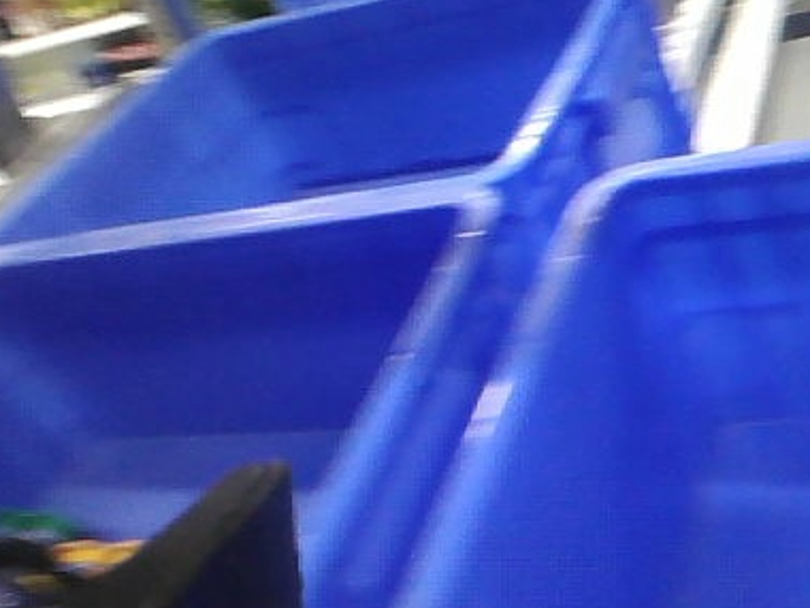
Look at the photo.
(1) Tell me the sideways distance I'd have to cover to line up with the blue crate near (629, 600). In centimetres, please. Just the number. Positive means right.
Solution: +2.5
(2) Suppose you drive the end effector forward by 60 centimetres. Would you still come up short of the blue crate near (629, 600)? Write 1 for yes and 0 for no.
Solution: 0
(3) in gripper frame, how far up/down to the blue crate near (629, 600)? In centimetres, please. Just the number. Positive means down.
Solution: +22.0
